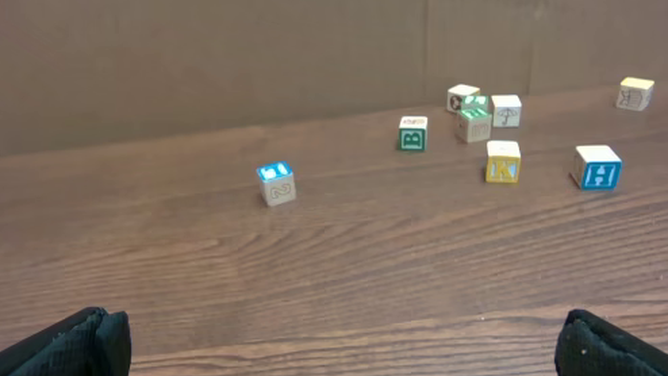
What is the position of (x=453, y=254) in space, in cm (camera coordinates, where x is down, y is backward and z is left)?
(5.4, -35.7, -9.6)

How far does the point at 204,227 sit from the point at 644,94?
53.6 cm

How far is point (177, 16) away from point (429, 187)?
0.393 metres

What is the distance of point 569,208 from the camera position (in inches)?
15.47

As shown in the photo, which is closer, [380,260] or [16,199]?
[380,260]

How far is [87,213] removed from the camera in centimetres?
46.6

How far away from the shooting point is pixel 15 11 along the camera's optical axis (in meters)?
0.561

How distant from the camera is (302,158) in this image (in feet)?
1.713

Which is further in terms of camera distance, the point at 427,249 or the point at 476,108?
the point at 476,108

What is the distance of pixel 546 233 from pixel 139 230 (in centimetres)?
37.2

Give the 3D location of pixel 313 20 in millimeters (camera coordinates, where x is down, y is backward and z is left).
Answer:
(-218, -569, 28)

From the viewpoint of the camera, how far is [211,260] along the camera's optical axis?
0.380m

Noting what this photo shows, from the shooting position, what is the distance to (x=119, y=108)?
24.89 inches

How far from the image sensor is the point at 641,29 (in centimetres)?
59.0

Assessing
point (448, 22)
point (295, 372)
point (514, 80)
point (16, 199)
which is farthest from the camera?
point (514, 80)

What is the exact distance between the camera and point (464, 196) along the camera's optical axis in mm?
424

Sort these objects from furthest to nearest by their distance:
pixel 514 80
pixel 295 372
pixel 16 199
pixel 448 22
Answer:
pixel 514 80, pixel 448 22, pixel 16 199, pixel 295 372

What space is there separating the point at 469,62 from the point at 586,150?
236mm

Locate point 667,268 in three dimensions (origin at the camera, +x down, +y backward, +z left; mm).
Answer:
(59, -323, -244)

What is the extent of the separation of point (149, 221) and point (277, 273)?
167 millimetres

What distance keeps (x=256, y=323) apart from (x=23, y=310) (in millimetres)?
198

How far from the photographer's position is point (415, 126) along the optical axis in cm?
49.8

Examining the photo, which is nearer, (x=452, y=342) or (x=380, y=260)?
(x=452, y=342)
